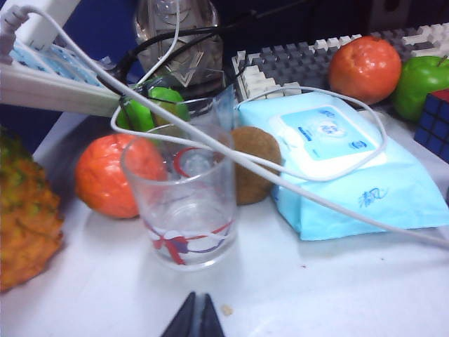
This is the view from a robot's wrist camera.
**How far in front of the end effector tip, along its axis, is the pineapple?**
4.7 inches ahead.

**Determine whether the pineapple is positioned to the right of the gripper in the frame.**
nope

